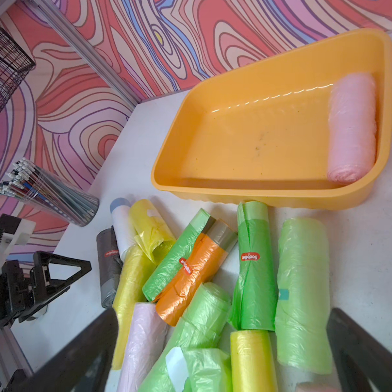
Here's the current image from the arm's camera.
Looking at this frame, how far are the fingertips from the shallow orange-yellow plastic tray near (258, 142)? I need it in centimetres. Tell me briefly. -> approx 34.5cm
